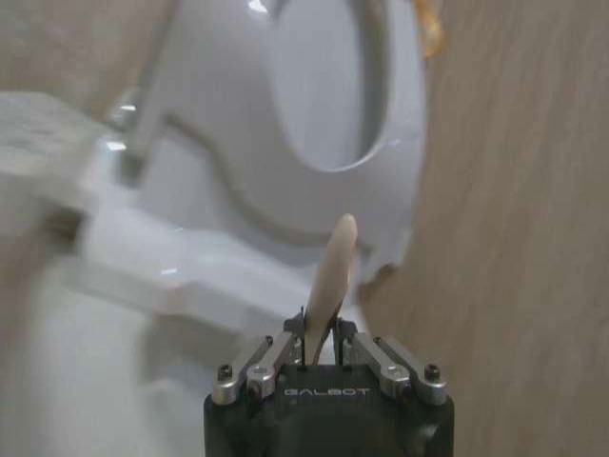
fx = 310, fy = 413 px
Of the spot at (x=328, y=27) and the spot at (x=394, y=289), the lower depth value goes to the spot at (x=328, y=27).
From the viewpoint, the spot at (x=475, y=196) is farther than the spot at (x=173, y=46) by approximately 0.409 metres.
In this image, the depth of the spot at (x=144, y=39) is roughly 0.556 metres.
